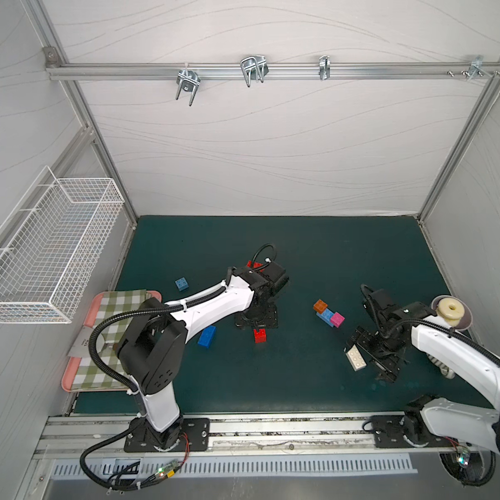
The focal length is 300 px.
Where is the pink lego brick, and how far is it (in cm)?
(336, 319), 92.0 cm
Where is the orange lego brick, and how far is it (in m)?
(319, 306), 0.943 m
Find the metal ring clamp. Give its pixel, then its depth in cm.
(324, 69), 79.8 cm
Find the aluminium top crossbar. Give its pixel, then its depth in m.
(52, 70), 0.779 m
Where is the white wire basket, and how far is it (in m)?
(29, 271), 0.678 m
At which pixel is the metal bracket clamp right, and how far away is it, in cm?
(476, 67), 78.5 cm
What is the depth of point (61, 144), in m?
0.839
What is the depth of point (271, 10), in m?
0.738
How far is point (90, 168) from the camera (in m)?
0.976
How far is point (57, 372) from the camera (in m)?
0.809
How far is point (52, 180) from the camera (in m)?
0.764
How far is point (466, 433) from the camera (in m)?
0.546
